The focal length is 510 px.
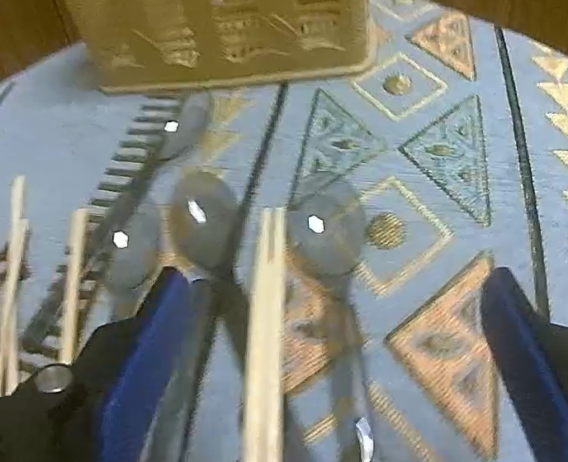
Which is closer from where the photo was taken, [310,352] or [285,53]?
[310,352]

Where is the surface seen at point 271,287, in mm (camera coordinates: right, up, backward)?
(-5, -23, -208)

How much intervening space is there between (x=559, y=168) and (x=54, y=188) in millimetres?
268

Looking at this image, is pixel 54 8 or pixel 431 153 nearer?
pixel 431 153

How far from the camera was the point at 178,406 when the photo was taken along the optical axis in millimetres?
185

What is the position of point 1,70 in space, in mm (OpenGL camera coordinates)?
(-384, 196, -581)

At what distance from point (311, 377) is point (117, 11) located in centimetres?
22.4

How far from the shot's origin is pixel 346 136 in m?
0.254

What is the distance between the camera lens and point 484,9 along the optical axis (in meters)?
0.431

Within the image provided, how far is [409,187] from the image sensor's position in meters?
0.228

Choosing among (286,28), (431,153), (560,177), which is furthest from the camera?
(286,28)

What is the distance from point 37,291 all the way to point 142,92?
147 millimetres

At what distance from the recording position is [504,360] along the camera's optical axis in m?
0.096

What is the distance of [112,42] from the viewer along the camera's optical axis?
286 millimetres

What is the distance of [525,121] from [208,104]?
17.9 centimetres

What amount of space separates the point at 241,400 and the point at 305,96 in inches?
6.78

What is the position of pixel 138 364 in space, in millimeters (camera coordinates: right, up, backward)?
(-27, -25, -89)

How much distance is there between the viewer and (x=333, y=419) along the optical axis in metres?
0.172

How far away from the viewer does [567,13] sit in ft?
1.363

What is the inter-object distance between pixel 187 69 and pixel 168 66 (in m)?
0.013

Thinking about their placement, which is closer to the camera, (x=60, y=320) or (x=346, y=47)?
(x=60, y=320)

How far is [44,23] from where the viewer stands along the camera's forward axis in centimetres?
51.9

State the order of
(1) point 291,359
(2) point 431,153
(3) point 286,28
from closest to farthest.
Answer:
1. (1) point 291,359
2. (2) point 431,153
3. (3) point 286,28
